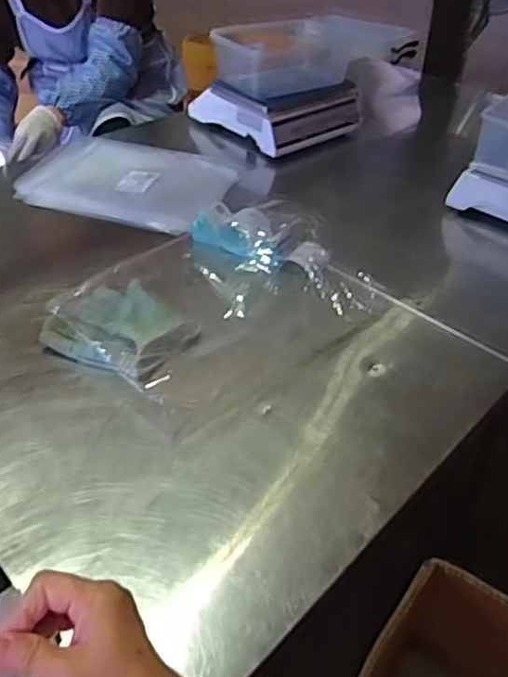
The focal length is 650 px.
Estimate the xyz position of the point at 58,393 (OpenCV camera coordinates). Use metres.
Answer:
(-0.233, 0.065, 0.809)

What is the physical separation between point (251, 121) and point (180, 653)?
3.418ft

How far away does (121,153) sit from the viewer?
131.8 centimetres

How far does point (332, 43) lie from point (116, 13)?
3.427ft

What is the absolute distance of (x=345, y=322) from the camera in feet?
2.965

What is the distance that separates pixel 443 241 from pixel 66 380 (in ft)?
2.364

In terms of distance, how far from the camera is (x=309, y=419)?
78.6 cm

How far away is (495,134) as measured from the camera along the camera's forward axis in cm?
108.3

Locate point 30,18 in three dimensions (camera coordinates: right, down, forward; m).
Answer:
(-0.523, -0.752, 1.520)

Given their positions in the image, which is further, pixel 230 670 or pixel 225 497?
pixel 225 497

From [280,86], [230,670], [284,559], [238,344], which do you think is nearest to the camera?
[230,670]

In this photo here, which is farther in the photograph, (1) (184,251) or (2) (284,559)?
(1) (184,251)

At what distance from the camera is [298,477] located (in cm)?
72.5

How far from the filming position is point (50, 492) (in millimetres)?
689

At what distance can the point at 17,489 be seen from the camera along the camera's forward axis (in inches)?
27.22

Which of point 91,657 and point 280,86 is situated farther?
point 280,86

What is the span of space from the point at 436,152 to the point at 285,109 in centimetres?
110.5

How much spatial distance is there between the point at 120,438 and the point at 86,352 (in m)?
0.142

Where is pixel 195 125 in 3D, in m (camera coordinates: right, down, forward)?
(-0.133, -0.487, 1.471)

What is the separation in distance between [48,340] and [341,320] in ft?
1.278

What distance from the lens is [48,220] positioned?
1.195 metres

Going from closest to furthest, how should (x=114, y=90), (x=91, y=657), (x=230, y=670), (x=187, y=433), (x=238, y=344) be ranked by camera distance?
(x=91, y=657) < (x=230, y=670) < (x=187, y=433) < (x=238, y=344) < (x=114, y=90)

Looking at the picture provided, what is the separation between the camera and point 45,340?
86.9 cm
